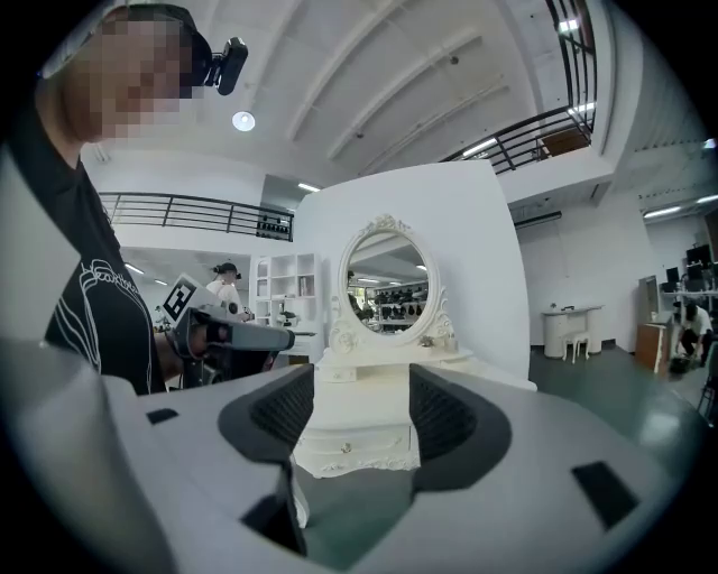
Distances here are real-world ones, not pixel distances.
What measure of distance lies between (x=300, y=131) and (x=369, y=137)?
6.646 ft

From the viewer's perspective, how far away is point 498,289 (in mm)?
810

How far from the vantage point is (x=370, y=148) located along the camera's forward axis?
175.40 inches

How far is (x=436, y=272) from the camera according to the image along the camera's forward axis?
2.770ft

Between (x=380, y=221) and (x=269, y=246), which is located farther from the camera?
(x=269, y=246)

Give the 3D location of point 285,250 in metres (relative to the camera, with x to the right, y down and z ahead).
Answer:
(-1.660, -0.772, 3.595)

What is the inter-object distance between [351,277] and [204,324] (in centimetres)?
79.1

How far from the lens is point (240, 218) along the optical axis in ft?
10.975

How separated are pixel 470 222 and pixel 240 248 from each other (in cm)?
396.0

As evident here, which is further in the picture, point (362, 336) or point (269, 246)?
point (269, 246)

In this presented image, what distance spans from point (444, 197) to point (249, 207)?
13.845 feet

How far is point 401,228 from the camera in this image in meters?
0.885

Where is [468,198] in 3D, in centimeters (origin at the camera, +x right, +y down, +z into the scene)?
(73.5, -58.1, 95.8)

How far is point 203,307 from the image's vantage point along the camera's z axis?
0.173 m

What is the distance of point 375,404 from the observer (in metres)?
0.510

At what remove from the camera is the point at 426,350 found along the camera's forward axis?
0.733 metres

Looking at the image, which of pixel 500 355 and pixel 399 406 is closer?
pixel 399 406
